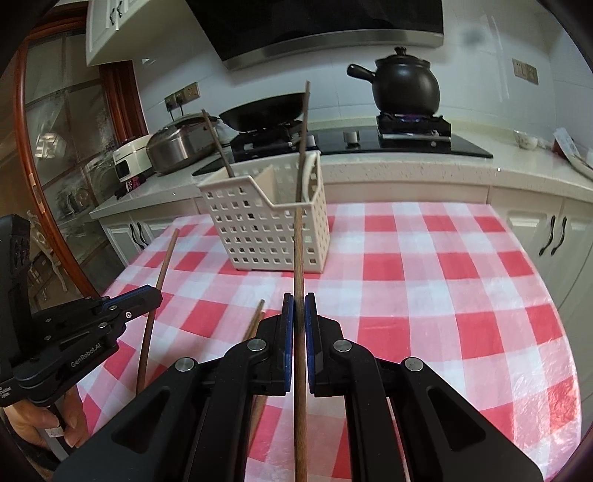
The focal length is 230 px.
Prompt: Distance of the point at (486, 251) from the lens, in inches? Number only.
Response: 10.5

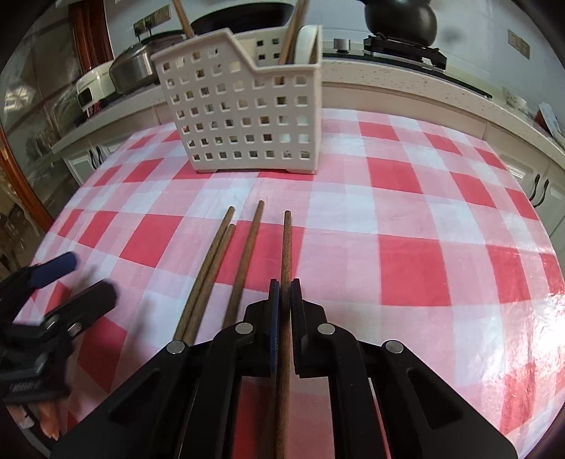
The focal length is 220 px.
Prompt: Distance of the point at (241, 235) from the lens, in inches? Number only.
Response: 6.6

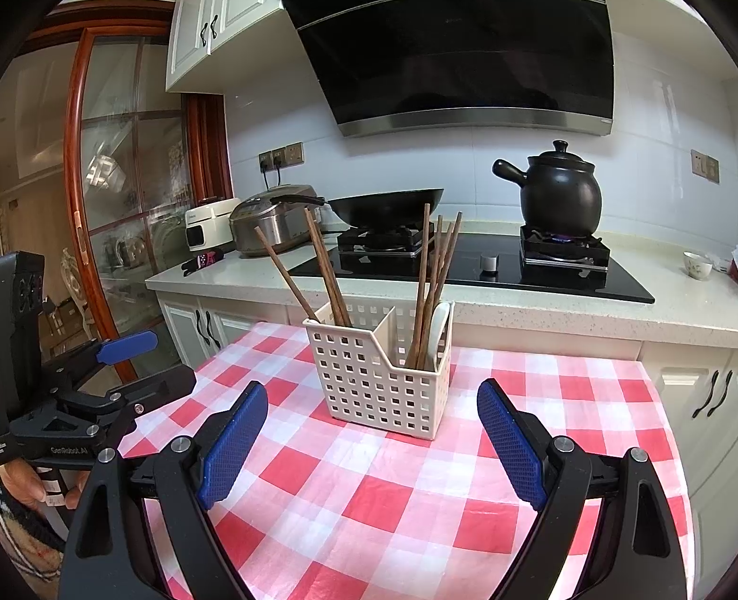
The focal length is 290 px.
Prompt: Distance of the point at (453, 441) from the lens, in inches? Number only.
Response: 12.0

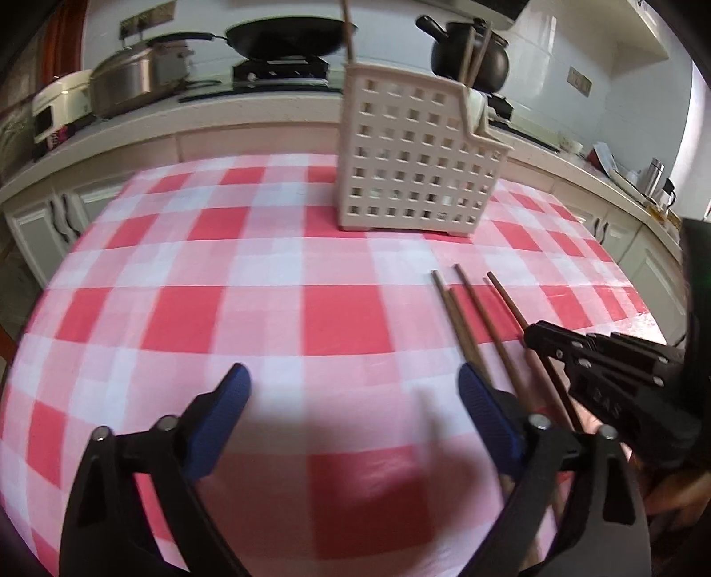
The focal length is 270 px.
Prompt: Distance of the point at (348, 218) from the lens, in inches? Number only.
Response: 9.2

